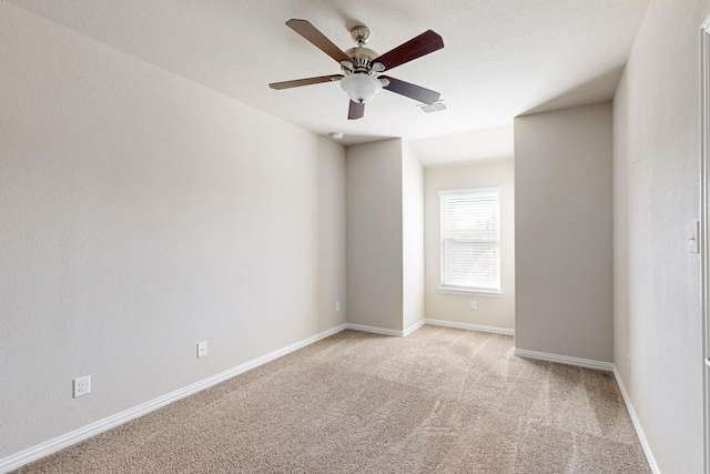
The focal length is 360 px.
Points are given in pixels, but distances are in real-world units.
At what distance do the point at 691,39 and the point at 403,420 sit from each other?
2591 mm

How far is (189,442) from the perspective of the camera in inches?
90.6

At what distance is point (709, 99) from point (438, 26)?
1465 mm

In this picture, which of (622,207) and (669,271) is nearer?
(669,271)

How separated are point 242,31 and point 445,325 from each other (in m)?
4.41

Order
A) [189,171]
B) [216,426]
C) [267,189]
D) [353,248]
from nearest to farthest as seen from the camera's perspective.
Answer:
[216,426] → [189,171] → [267,189] → [353,248]

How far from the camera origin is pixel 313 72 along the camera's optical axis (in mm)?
2832

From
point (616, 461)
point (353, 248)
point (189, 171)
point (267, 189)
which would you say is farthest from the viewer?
point (353, 248)

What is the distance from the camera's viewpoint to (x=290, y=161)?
4141 mm

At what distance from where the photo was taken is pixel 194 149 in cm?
307

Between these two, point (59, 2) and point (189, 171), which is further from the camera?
point (189, 171)

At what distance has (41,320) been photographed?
2.17 meters

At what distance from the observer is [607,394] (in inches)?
115

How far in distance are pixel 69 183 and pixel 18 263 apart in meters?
0.56

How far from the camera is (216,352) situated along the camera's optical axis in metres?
3.25

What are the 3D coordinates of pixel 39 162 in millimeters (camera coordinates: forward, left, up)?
(2166, 1914, 451)

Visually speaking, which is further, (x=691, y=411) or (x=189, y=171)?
(x=189, y=171)

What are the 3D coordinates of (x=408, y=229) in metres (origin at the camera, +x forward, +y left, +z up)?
(4.88, -0.73, 0.11)

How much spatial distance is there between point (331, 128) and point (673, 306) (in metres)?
3.55

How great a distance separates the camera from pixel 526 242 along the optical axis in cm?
382

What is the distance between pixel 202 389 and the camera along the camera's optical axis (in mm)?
3098

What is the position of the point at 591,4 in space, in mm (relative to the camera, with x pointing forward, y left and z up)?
(2035, -1349, 1321)

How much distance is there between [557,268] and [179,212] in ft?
11.9
